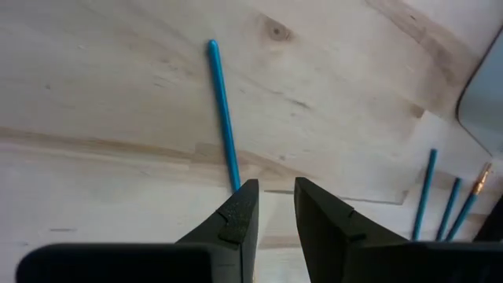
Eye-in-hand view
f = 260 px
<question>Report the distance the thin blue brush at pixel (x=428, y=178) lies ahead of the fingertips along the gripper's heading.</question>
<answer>12.7 centimetres</answer>
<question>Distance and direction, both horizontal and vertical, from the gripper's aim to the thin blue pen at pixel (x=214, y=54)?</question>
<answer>2.7 centimetres to the left and 5.4 centimetres up</answer>
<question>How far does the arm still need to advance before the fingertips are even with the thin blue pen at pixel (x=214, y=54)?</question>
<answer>2.0 centimetres</answer>
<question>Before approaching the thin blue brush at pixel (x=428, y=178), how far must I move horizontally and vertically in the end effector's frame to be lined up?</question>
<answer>16.2 centimetres to the right and 6.1 centimetres down</answer>
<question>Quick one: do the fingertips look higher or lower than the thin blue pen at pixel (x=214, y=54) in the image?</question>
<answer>lower</answer>
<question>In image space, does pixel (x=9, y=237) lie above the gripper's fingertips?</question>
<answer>no</answer>
